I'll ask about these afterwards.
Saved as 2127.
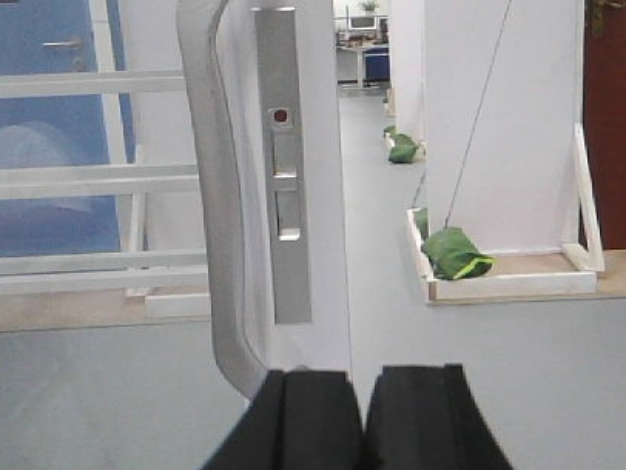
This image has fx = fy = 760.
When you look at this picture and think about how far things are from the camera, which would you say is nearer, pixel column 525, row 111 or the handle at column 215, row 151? The handle at column 215, row 151.
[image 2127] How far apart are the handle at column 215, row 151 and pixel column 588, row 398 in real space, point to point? 5.9 feet.
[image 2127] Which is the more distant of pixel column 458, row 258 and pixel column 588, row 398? Pixel column 458, row 258.
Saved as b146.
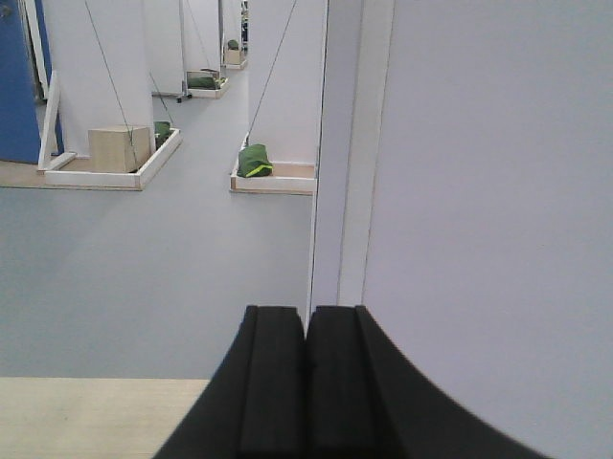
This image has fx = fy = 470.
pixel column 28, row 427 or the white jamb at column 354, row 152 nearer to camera The white jamb at column 354, row 152.
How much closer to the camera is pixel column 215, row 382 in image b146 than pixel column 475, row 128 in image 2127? 9.6 feet.
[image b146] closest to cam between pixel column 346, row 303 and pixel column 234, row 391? Pixel column 234, row 391.
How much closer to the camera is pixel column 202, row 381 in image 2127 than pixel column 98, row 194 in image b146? 7.2 feet.
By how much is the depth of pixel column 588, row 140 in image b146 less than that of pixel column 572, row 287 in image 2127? 7.4 feet.
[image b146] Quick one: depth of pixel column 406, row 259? 1.8 feet.
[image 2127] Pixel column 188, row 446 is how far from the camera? 1.9 feet.
